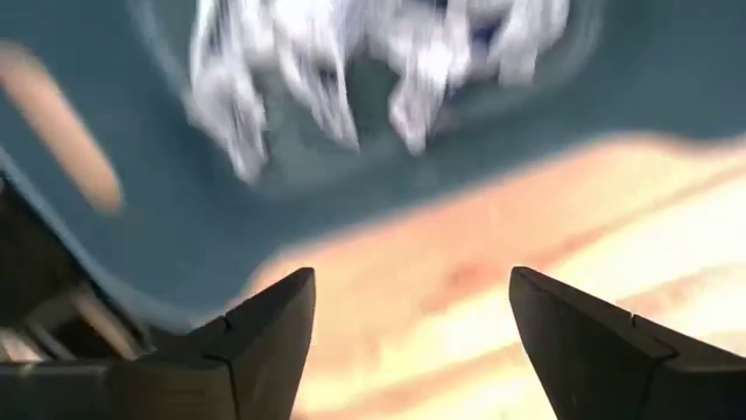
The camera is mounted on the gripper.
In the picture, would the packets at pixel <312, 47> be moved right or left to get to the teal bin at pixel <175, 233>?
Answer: Left.
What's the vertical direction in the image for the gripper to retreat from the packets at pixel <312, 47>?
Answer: Down.
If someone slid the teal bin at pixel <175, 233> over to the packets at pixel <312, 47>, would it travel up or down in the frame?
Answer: Up.
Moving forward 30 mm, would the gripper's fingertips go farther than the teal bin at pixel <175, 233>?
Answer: No.
